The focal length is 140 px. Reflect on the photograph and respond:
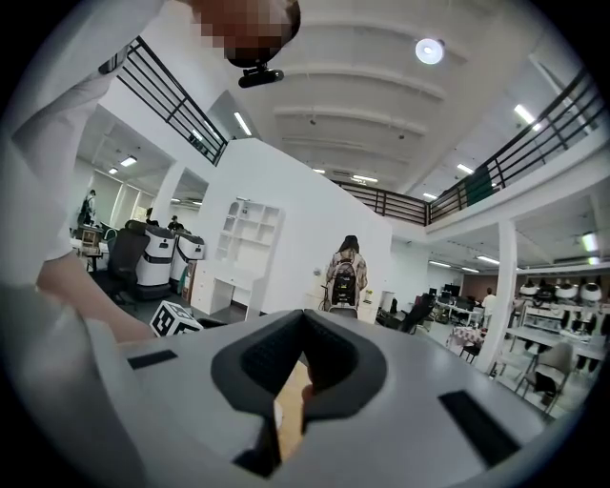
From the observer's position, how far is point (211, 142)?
3.131 meters

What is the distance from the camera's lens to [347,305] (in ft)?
4.404

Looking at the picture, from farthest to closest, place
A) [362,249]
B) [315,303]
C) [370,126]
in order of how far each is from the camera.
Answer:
[370,126] > [362,249] > [315,303]

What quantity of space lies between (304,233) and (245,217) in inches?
41.94

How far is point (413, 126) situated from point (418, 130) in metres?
0.229

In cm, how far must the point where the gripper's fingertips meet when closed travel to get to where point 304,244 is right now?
218.2

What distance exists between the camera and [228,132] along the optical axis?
467.2cm

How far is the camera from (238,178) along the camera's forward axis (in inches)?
106.91

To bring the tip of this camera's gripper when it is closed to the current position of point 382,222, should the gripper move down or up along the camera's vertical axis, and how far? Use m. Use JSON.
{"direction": "up", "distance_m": 0.369}

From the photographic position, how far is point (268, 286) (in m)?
2.250

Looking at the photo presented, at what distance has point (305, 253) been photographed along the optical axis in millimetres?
2262

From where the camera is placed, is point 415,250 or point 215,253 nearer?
point 215,253

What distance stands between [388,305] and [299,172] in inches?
178.48

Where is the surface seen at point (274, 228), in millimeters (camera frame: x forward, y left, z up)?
(2291, 515, 214)

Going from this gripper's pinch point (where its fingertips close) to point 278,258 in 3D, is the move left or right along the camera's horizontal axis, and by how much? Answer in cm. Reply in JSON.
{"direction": "left", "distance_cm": 43.1}

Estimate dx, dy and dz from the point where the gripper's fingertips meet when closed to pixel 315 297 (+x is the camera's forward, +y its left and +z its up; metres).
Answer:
(1.626, -0.135, -0.656)

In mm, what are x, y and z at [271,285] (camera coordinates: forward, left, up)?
(2246, 562, -716)

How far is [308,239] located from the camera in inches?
90.24

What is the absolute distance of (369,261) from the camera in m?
2.140

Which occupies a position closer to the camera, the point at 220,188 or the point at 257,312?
the point at 257,312

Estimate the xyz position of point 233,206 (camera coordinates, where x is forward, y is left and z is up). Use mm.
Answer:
(2387, 1287, 631)

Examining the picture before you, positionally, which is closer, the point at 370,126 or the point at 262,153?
the point at 262,153

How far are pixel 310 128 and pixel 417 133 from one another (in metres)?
3.930

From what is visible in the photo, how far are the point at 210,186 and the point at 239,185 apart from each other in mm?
877

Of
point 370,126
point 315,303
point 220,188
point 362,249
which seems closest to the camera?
point 315,303

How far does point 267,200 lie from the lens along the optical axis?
250.7 centimetres

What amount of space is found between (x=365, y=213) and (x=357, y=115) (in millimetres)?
3985
